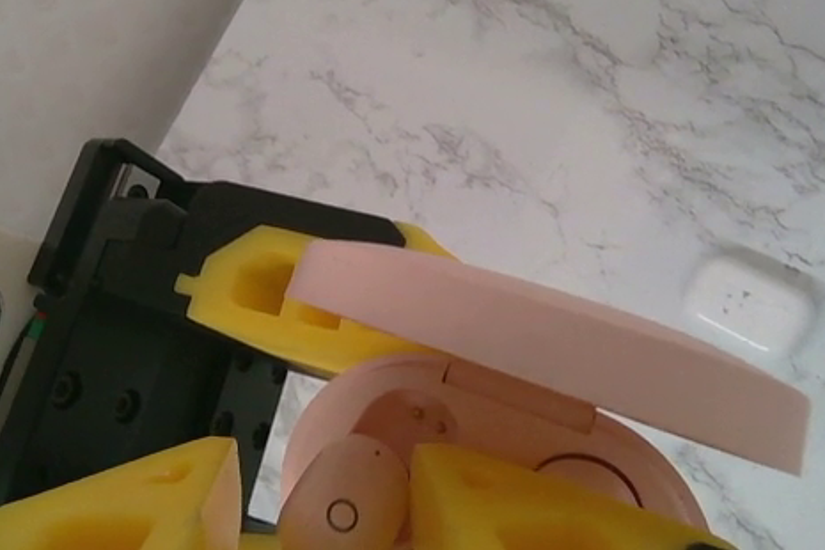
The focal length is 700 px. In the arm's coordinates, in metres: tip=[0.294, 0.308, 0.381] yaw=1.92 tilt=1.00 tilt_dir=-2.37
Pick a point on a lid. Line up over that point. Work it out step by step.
Lid: pixel (554, 341)
Going straight down, the gripper lands at: (333, 462)
Gap right in the image ≈ 0.033 m
Gap up in the image ≈ 0.010 m
Image right, in the arm's axes = (cos(yaw), sin(yaw)) = (cos(1.92), sin(1.92)) = (-0.342, 0.940)
Image up, in the arm's axes = (-sin(yaw), cos(yaw)) = (-0.940, -0.342)
Move = gap right × image right + gap up × image up = 0.033 × (-0.342, 0.940) + 0.010 × (-0.940, -0.342) = (-0.021, 0.028) m
Target = tip + move = (0.294, 0.308) + (-0.021, 0.028) = (0.273, 0.336) m
Distance to move = √((-0.021)² + 0.028²) = 0.035 m
Lined up to begin with (within 0.02 m)? 0.035 ≥ 0.02, so no
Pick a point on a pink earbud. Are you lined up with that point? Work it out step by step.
Pink earbud: pixel (341, 515)
Going straight down, the gripper lands at: (333, 462)
Gap right in the image ≈ 0.003 m
Gap up in the image ≈ -0.006 m
Image right, in the arm's axes = (cos(yaw), sin(yaw)) = (cos(1.92), sin(1.92)) = (-0.342, 0.940)
Image up, in the arm's axes = (-sin(yaw), cos(yaw)) = (-0.940, -0.342)
Move = gap right × image right + gap up × image up = 0.003 × (-0.342, 0.940) + (-0.006) × (-0.940, -0.342) = (0.005, 0.005) m
Target = tip + move = (0.294, 0.308) + (0.005, 0.005) = (0.299, 0.313) m
Distance to move = √(0.005² + 0.005²) = 0.007 m
Lined up (within 0.02 m)? 0.007 < 0.02, so yes
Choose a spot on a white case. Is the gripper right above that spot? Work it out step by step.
White case: pixel (753, 302)
Going straight down, the gripper lands at: (333, 462)
Gap right in the image ≈ 0.047 m
Gap up in the image ≈ 0.090 m
Image right, in the arm's axes = (cos(yaw), sin(yaw)) = (cos(1.92), sin(1.92)) = (-0.342, 0.940)
Image up, in the arm's axes = (-sin(yaw), cos(yaw)) = (-0.940, -0.342)
Move = gap right × image right + gap up × image up = 0.047 × (-0.342, 0.940) + 0.090 × (-0.940, -0.342) = (-0.101, 0.013) m
Target = tip + move = (0.294, 0.308) + (-0.101, 0.013) = (0.193, 0.321) m
Distance to move = √((-0.101)² + 0.013²) = 0.102 m
Lined up (within 0.02 m)? 0.102 ≥ 0.02, so no
